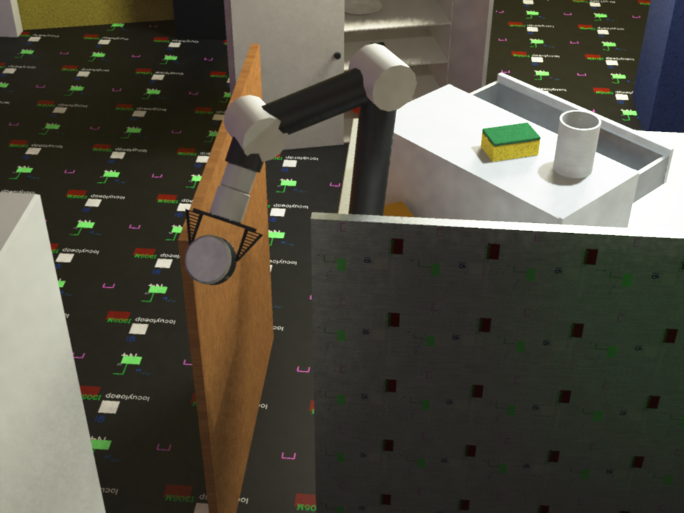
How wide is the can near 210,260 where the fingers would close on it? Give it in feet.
Approximately 0.3 ft
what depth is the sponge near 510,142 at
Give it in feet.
Approximately 6.4 ft
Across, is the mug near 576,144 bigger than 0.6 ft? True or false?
False
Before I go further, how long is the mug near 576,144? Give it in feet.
Approximately 0.4 ft
